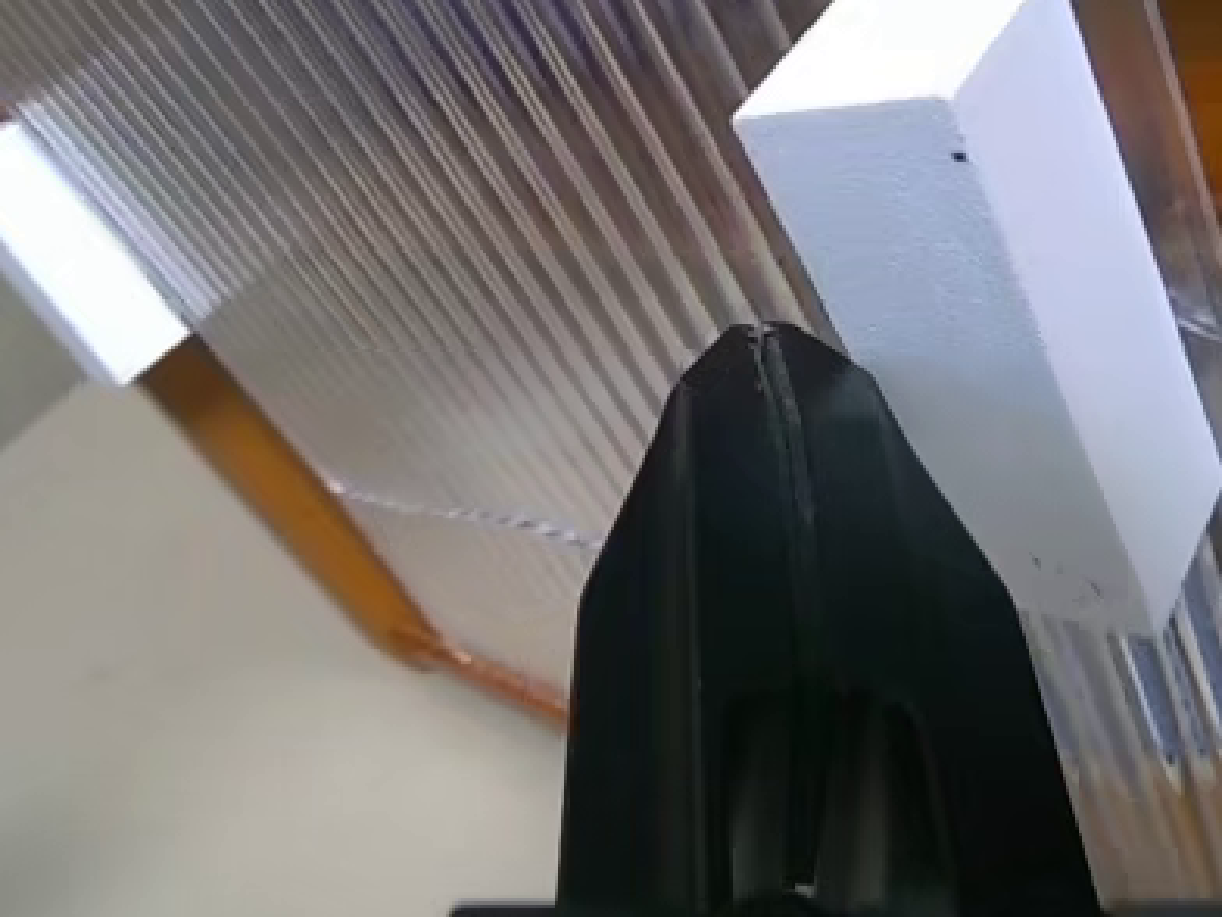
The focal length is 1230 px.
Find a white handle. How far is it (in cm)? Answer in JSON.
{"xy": [992, 269], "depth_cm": 8.3}
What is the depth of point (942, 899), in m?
0.062
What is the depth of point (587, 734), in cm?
7.1
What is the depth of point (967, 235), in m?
0.083
